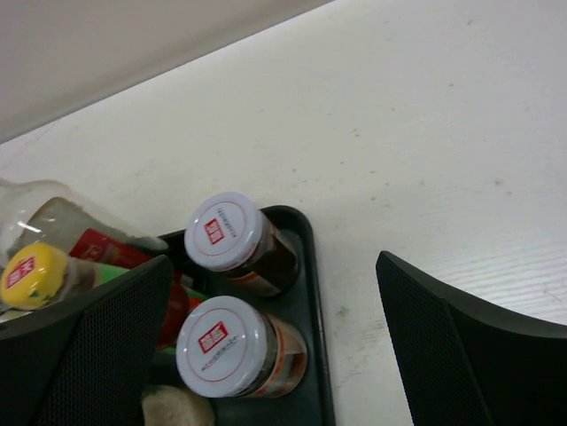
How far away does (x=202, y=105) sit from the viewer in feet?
1.62

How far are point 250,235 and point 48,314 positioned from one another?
167mm

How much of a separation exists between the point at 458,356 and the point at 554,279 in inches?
9.15

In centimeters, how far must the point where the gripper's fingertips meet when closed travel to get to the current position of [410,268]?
5.6

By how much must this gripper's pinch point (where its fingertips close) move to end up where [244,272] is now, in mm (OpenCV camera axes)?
(-26, 23, 115)

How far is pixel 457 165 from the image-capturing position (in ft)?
1.03

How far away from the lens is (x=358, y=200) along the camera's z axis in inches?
13.25

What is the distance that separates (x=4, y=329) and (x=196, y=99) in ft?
1.57

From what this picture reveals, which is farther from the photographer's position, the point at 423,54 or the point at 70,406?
the point at 423,54

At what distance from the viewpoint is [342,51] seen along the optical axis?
436 mm

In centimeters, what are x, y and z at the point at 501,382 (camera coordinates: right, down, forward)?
(3.9, 3.0, 6.2)

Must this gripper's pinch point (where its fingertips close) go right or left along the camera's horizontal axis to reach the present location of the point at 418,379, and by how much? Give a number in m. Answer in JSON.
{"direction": "right", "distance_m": 0.045}

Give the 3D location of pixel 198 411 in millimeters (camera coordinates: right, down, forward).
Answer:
(-70, 157, 277)

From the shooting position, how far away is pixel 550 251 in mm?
258

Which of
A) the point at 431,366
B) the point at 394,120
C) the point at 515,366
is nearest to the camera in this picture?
the point at 515,366

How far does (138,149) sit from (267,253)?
33.2cm

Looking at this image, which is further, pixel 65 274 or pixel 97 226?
pixel 97 226

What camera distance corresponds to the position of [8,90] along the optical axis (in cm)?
62.8

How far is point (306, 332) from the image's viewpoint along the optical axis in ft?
0.98

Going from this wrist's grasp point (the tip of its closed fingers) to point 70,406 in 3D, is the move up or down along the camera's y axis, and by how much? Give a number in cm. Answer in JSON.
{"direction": "down", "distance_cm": 2.4}

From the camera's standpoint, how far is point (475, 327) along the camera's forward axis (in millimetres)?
72

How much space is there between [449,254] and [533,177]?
3.77 inches

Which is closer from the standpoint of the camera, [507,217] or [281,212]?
[507,217]

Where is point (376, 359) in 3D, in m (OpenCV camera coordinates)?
(0.071, 0.112, 0.269)

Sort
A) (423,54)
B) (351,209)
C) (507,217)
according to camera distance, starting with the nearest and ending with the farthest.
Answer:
1. (507,217)
2. (351,209)
3. (423,54)

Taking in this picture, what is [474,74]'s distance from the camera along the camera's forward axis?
0.35 metres

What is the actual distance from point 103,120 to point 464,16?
54.6cm
